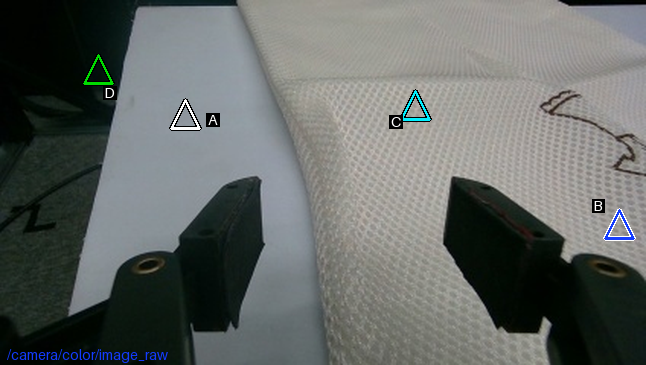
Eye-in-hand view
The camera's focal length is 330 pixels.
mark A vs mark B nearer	Mark B.
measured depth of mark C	0.22 metres.
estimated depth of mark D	1.05 metres.
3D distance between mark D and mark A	1.11 metres.
